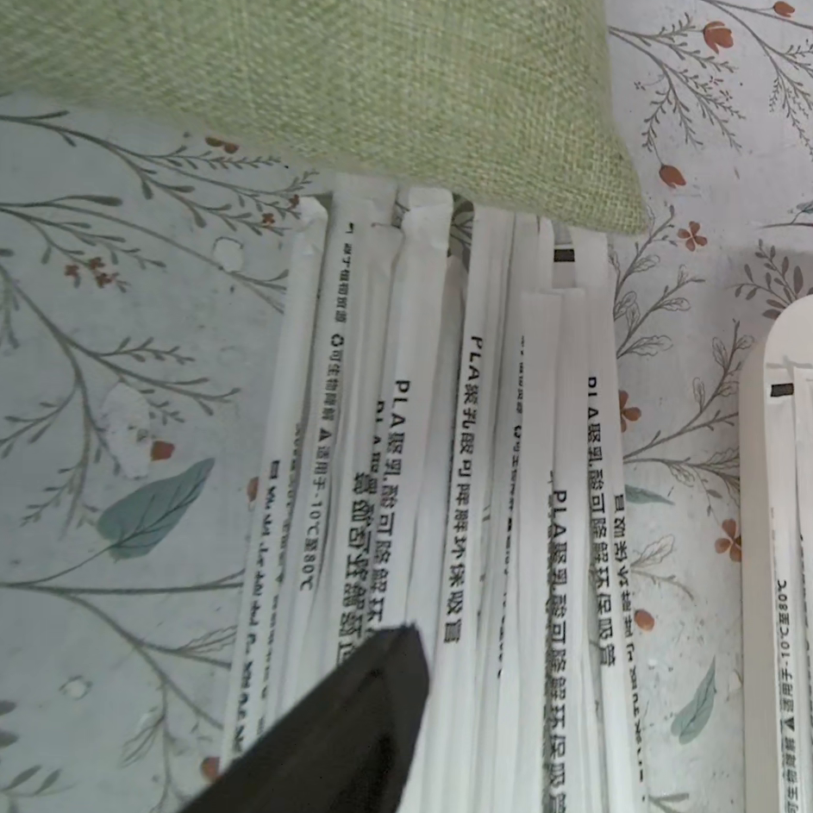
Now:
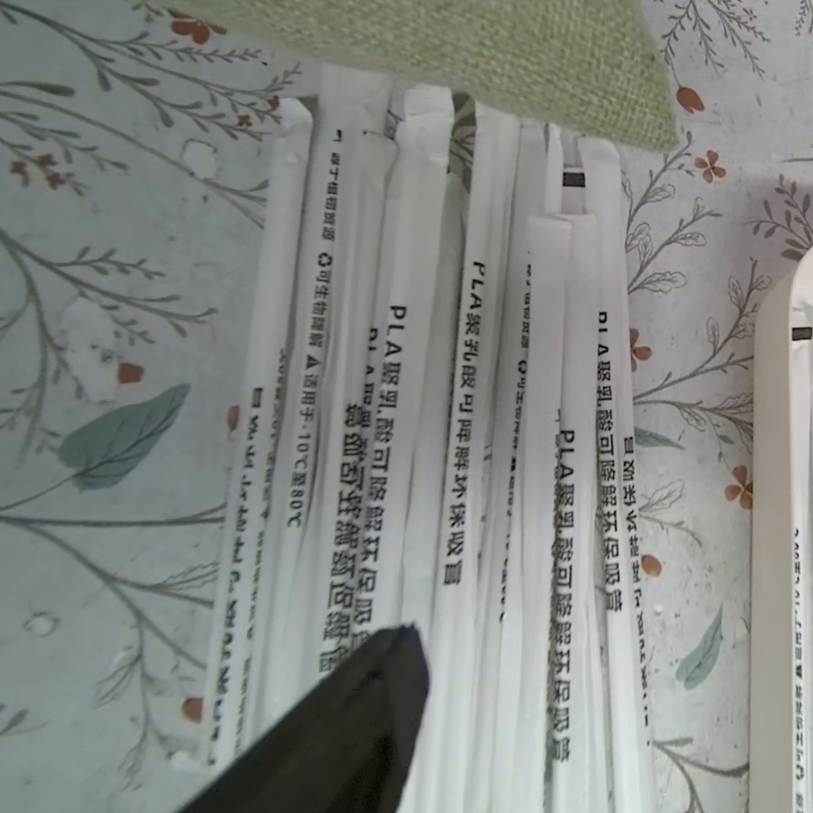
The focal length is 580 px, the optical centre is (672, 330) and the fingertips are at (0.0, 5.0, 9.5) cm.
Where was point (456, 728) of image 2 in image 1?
[456, 785]
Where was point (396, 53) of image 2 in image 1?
[396, 166]
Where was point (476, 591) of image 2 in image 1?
[475, 649]
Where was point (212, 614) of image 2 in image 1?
[230, 675]
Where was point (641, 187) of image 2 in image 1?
[627, 258]
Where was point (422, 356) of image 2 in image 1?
[424, 426]
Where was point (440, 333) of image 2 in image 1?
[442, 403]
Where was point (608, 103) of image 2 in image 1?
[582, 199]
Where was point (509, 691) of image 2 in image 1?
[506, 746]
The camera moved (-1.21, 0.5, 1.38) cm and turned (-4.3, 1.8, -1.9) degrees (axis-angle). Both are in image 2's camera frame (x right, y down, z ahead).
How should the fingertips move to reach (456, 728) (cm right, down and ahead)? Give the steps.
Match in image 1: (456, 785)
Lens distortion: small
Without the rotation = (456, 785) rotated by (4.3, -1.8, 1.9) degrees = (433, 716)
Shift in x = 433 - 456 = -23 px
Pixels from centre = 433 - 672 = -239 px
Depth = (focal length * move right - pixels from centre * move ahead) / shift = (580 * (-1.21) - (-239) * 1.38) / (-23) = (-701.8 - (-329.82)) / (-23) = -371.98 / (-23) = 16.2 cm
Right of the camera ≈ -6.0 cm
Down from the camera ≈ 10.4 cm
From the fingertips = (right, down, depth) - fingertips = (-6.0, 10.4, 16.2) - (0.0, 5.0, 9.5) = (-6.0, 5.4, 6.7) cm
Would the fingertips close on that exact spot? no
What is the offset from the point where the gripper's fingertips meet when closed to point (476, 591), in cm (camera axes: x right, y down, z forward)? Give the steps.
Match in image 1: (475, 649)
Lens distortion: small
Without the rotation = (475, 649) rotated by (4.3, -1.8, 1.9) degrees = (453, 591)
Shift in x = 453 - 476 = -23 px
Pixels from centre = 453 - 672 = -219 px
Depth = (focal length * move right - pixels from centre * move ahead) / shift = (580 * (-1.21) - (-219) * 1.38) / (-23) = (-701.8 - (-302.22)) / (-23) = -399.58 / (-23) = 17.4 cm
Right of the camera ≈ -5.9 cm
Down from the camera ≈ 7.4 cm
From the fingertips = (right, down, depth) - fingertips = (-5.9, 7.4, 17.4) - (0.0, 5.0, 9.5) = (-5.9, 2.4, 7.9) cm
Would the fingertips close on that exact spot? no
